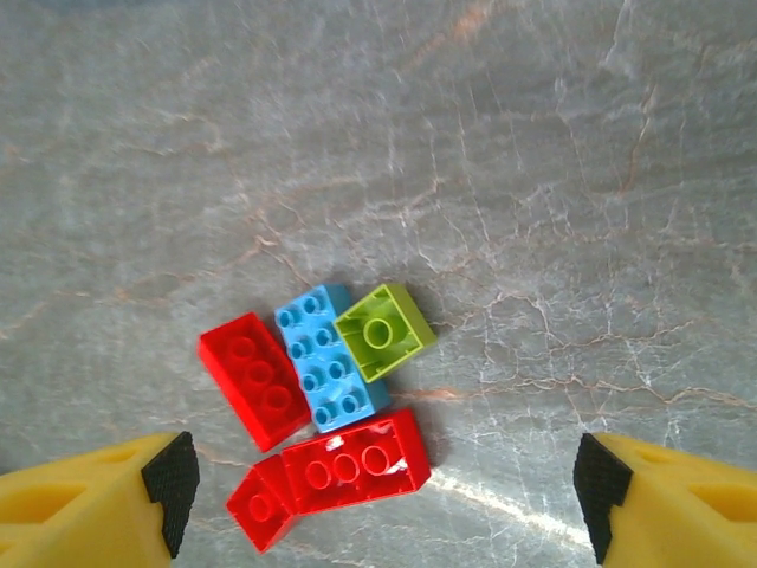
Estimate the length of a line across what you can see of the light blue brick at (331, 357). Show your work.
Real size ≈ 6.2 cm
Edges: (306, 292), (355, 420)
Size in pixels = sqrt((355 - 306)^2 + (420 - 292)^2) = 137 px
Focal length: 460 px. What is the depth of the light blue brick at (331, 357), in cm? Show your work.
Depth = focal length * real size / size in pixels = 460 * 6.2 / 137 = 20.8 cm
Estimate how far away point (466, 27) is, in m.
0.21
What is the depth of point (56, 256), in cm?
34.3
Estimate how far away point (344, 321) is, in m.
0.21
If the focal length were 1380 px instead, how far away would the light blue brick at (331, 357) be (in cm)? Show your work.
Depth = focal length * real size / size in pixels = 1380 * 6.2 / 137 = 62.5 cm
